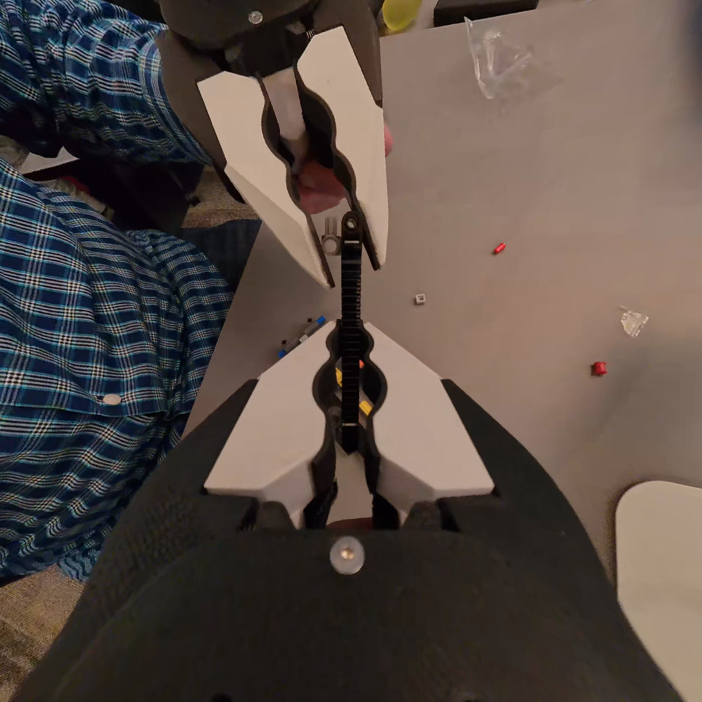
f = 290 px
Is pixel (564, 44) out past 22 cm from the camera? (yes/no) Yes.
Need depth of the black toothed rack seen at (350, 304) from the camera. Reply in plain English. Looks like 12.1 cm.
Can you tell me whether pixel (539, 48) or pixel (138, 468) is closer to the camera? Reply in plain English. Pixel (138, 468), I think.
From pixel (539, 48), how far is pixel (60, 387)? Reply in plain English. Straight line: 57.0 cm.
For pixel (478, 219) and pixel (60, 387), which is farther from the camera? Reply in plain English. Pixel (478, 219) is further away.
